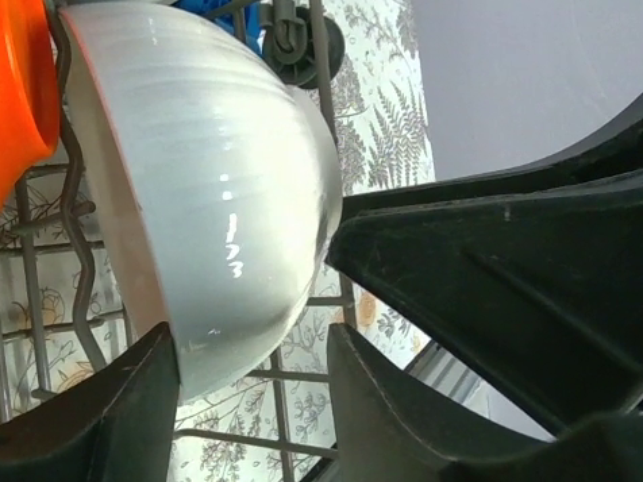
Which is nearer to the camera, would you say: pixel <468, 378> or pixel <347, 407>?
pixel <347, 407>
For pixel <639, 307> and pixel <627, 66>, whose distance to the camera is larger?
pixel <627, 66>
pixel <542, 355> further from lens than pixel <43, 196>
no
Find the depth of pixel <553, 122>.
23.8 inches
